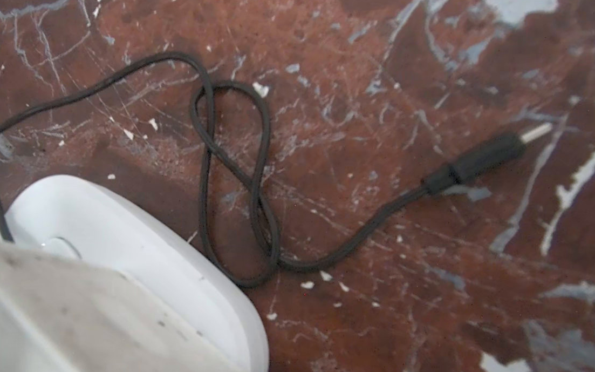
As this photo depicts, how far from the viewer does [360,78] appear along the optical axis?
13.3 cm

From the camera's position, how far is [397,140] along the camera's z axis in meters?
0.13

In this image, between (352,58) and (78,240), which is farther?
(352,58)

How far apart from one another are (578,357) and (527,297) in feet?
0.05

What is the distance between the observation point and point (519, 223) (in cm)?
11.8

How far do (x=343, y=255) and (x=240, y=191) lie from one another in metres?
0.04

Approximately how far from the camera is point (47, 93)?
5.84 inches

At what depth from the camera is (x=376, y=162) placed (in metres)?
0.13

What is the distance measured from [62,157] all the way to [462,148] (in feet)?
0.48

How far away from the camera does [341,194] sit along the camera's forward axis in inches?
4.89

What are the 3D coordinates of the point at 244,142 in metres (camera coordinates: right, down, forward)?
(-0.019, -0.014, 0.132)

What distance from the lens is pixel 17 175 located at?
0.14 metres

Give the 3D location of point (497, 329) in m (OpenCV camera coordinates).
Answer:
(0.052, 0.037, 0.111)

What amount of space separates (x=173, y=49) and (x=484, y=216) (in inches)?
4.67

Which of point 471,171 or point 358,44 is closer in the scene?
point 471,171

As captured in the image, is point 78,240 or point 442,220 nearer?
point 78,240

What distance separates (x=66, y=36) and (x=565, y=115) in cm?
18.1

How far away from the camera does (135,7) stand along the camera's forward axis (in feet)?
0.50

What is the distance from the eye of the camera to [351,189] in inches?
4.89

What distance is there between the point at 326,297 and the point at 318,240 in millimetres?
17

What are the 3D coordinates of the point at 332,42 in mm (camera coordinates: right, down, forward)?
(9, -44, 137)
